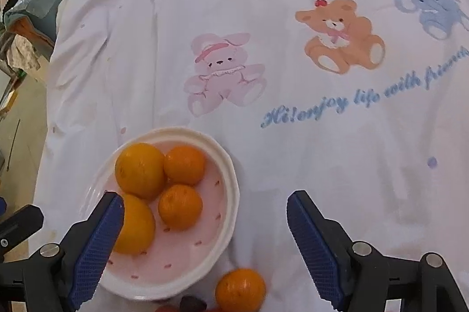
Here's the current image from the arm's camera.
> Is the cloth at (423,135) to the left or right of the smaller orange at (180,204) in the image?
right
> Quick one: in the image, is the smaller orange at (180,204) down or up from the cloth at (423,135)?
down
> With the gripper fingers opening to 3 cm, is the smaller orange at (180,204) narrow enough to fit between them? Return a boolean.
false
